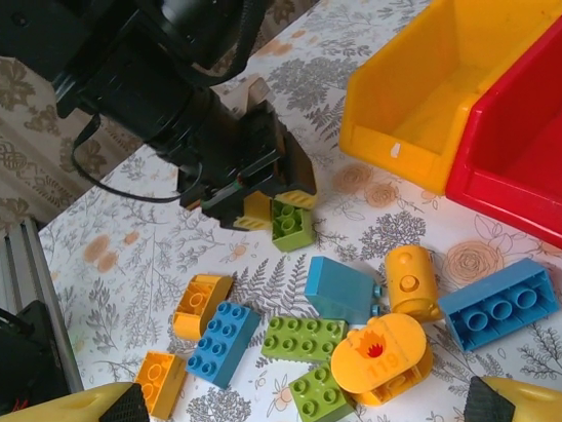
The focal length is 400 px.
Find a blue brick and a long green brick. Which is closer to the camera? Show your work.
Blue brick: pixel (505, 302), depth: about 24.7 cm
Long green brick: pixel (292, 339), depth: about 30.1 cm
Comparison: 24.7 < 30.1
Answer: blue brick
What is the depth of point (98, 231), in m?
0.519
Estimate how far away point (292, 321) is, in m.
0.311
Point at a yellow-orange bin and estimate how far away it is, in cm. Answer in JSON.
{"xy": [411, 98], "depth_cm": 39.6}
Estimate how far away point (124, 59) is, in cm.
21.8
